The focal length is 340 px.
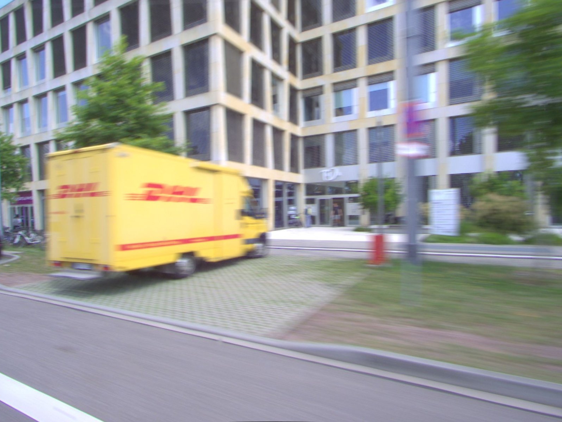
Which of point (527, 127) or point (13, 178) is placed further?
point (13, 178)

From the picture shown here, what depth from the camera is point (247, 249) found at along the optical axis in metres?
11.2

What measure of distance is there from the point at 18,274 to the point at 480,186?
21.8 metres

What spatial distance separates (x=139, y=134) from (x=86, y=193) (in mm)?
6195

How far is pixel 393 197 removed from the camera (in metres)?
22.9

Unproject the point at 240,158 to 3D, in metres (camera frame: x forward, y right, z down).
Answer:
(21.48, -2.51, -3.15)

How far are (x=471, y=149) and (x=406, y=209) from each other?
17.5m

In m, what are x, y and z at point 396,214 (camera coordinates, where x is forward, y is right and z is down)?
(25.53, 8.46, 0.25)

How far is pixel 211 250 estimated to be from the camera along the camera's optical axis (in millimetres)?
8956

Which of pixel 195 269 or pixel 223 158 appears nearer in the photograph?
pixel 195 269

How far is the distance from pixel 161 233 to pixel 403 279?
522 cm

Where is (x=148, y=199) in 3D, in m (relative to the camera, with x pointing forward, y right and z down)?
(7.10, -2.75, -0.22)

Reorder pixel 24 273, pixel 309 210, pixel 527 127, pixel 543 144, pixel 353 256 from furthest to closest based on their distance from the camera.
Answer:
pixel 309 210 → pixel 353 256 → pixel 24 273 → pixel 543 144 → pixel 527 127

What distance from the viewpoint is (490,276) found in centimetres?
737

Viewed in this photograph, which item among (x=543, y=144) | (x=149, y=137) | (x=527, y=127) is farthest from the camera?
(x=149, y=137)

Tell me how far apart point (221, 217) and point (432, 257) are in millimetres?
6383

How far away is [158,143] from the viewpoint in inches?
518

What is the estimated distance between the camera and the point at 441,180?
23.9 m

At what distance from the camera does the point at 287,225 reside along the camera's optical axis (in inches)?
1061

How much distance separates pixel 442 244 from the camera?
13.6m

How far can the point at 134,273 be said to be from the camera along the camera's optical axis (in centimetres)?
868

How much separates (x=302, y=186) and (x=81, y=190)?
75.0 feet

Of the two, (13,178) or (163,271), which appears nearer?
(163,271)
